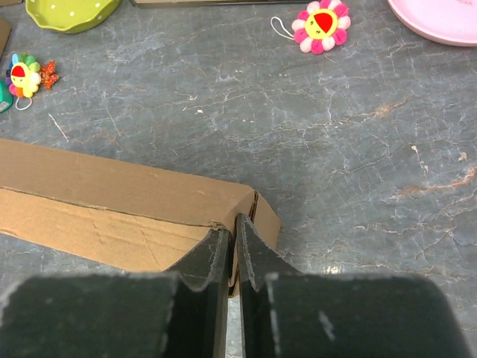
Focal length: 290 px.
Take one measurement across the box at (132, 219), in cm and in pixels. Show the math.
Real span ≈ 6.8 cm
Edge pixels: (123, 268), (143, 165)
Span in pixels = √((143 - 123)² + (268 - 165)²) = 105 px
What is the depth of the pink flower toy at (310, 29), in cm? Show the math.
Real span ≈ 7.4 cm
Edge pixels: (290, 38), (347, 15)
Span in pixels = √((347 - 290)² + (38 - 15)²) = 61 px
Distance = focal length · real span / span in pixels = 290 · 7.4 / 61 = 35.2 cm
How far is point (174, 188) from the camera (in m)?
0.178
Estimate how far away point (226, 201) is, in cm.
15.9
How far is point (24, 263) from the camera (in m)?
0.403
